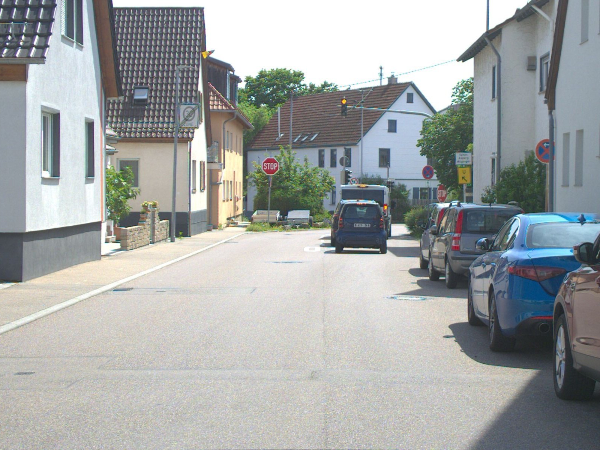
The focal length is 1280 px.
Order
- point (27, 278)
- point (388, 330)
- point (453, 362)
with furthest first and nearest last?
point (27, 278), point (388, 330), point (453, 362)

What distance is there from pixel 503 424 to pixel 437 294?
12828mm

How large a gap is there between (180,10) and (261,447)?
48350 millimetres

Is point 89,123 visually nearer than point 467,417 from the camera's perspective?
No

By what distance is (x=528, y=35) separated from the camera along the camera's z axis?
129ft

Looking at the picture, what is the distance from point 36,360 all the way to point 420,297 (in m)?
9.39

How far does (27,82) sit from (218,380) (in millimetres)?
12893

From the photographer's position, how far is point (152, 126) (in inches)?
2020

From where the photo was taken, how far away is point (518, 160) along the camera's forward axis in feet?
129

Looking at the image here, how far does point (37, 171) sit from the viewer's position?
2278 cm

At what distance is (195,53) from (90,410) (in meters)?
45.0

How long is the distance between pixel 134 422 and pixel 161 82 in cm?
4461

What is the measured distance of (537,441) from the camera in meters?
8.40

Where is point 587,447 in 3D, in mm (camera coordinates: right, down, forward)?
(1851, 1425, 8287)

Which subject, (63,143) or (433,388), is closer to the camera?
(433,388)

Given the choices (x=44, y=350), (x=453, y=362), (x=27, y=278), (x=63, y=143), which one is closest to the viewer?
(x=453, y=362)

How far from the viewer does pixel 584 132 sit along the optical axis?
27.7 metres

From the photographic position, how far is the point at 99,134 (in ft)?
96.5

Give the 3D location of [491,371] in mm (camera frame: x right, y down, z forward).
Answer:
(1758, 1341, 11839)

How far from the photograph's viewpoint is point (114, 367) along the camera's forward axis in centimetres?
1213

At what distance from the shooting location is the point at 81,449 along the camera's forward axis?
8.03 meters

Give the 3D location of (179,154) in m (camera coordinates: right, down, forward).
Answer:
(-4.82, -2.81, 51.21)

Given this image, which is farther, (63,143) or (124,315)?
(63,143)
